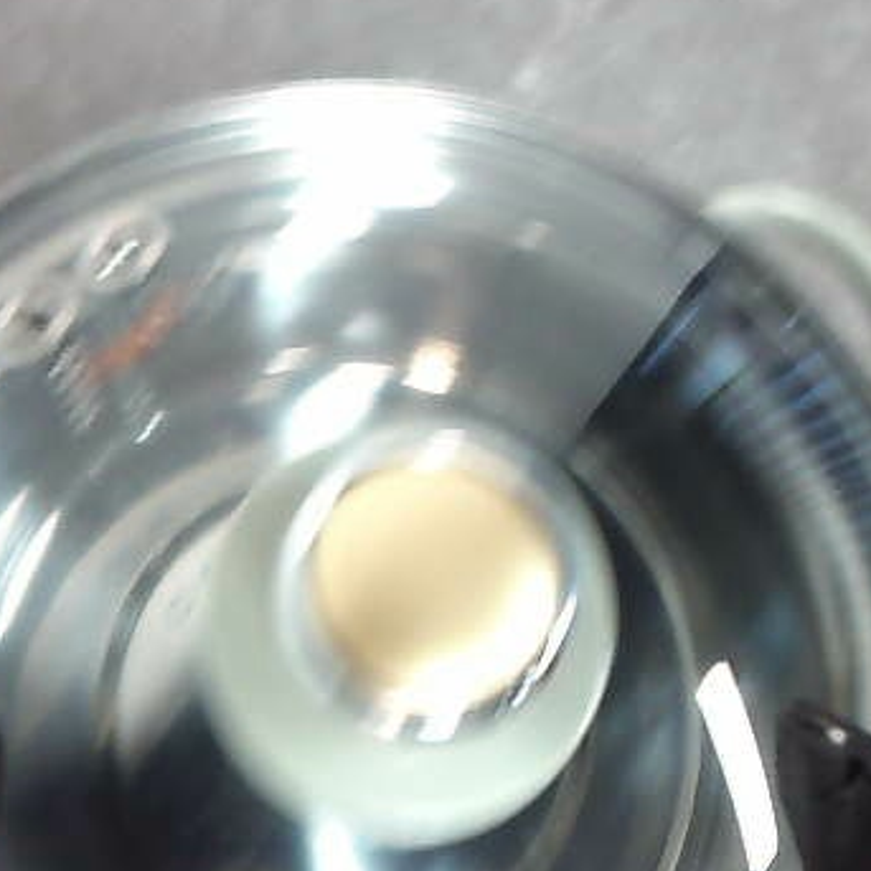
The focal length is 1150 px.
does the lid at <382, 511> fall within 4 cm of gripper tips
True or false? False
